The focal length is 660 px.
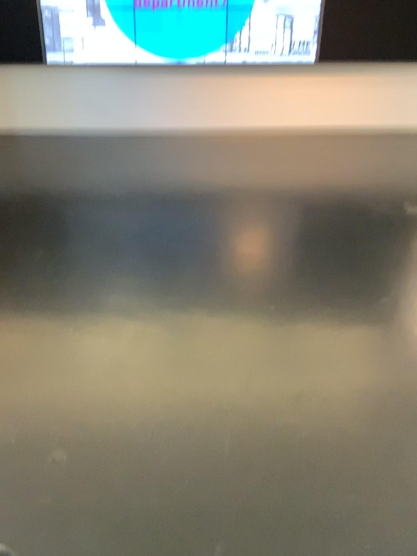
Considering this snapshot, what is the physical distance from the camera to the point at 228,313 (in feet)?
16.2

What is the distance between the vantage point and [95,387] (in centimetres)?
411

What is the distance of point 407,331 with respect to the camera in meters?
4.75

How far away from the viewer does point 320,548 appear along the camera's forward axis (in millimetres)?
3156

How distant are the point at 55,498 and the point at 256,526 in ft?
3.39

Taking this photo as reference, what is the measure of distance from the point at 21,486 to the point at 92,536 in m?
0.51

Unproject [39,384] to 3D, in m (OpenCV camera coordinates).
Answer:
(-1.07, 0.68, 4.11)

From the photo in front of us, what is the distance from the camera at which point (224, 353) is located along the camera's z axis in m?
4.48

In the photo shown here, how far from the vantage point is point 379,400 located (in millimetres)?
4093

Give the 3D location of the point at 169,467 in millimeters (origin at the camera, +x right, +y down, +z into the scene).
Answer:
(-214, 1039, 3562)

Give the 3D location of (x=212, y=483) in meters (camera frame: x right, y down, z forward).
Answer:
(0.02, 1.10, 3.48)

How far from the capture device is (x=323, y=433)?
3821 mm

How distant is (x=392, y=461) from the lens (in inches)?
144

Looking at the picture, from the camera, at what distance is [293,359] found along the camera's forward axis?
4.43 metres
